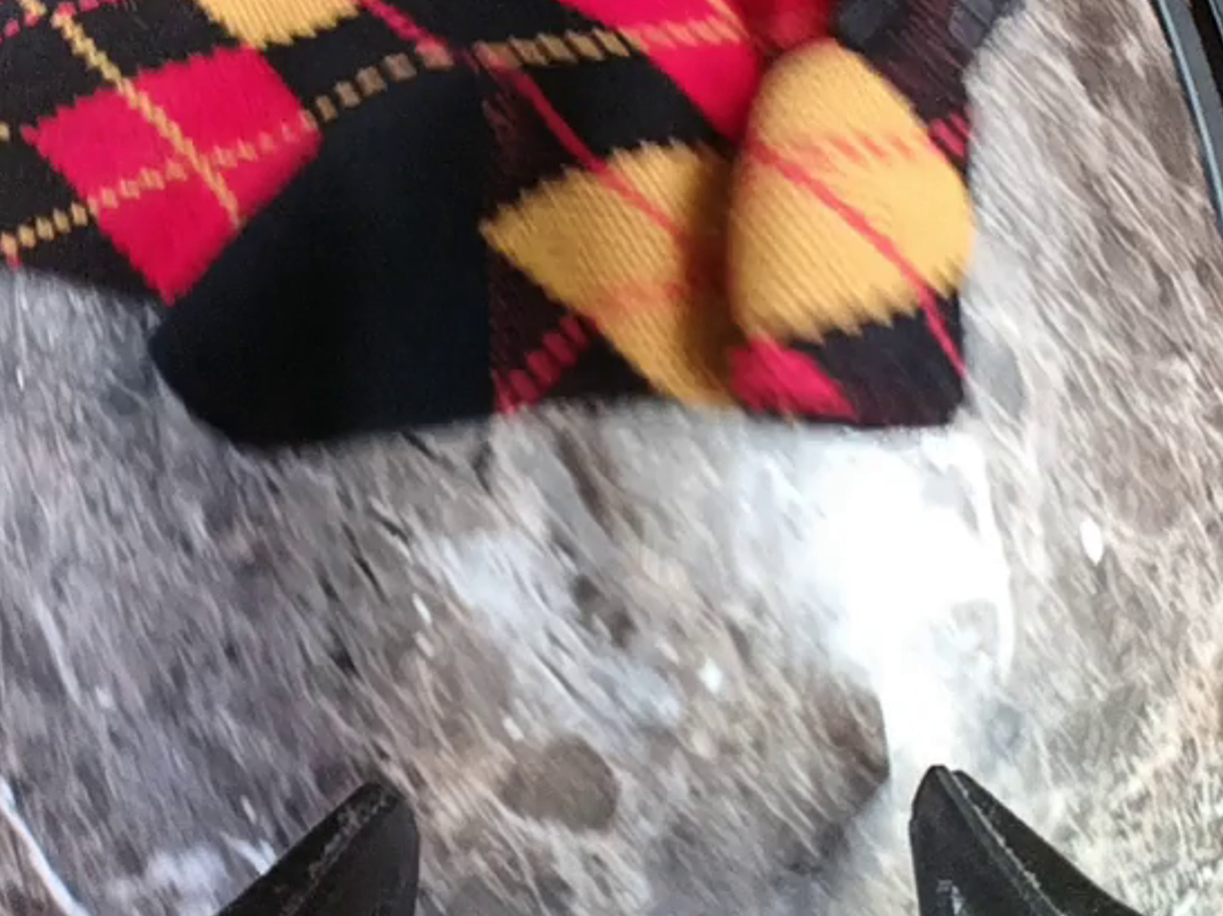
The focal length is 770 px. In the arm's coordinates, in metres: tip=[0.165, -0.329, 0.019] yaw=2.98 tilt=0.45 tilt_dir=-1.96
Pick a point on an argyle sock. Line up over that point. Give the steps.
Argyle sock: at (435, 151)
Where the gripper would land: (660, 798)
Offset right in the picture ≈ -0.029 m
Offset up in the picture ≈ 0.089 m
Picture right, in the arm's axes = (cos(yaw), sin(yaw)) = (cos(2.98), sin(2.98)) = (-0.987, 0.161)
Picture up, in the arm's axes = (-sin(yaw), cos(yaw)) = (-0.161, -0.987)
Move = offset right * picture right + offset up * picture up = -0.029 * (-0.987, 0.161) + 0.089 * (-0.161, -0.987) = (0.014, -0.093) m
New position = tip + move = (0.165, -0.329) + (0.014, -0.093) = (0.179, -0.422) m
Distance to move = sqrt(0.014^2 + (-0.093)^2) = 0.094 m
Lined up already (within 0.02 m)? 0.094 >= 0.02, so no
